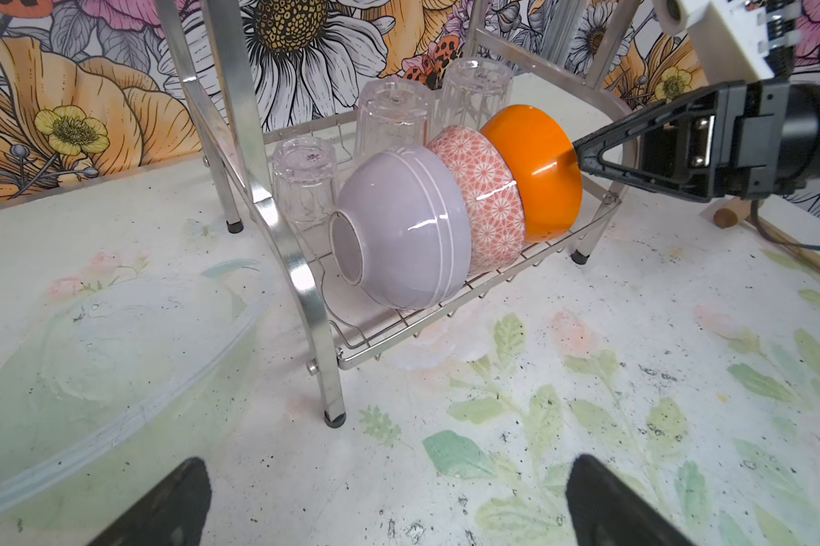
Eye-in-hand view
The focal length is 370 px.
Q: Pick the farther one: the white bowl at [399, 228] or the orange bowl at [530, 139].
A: the orange bowl
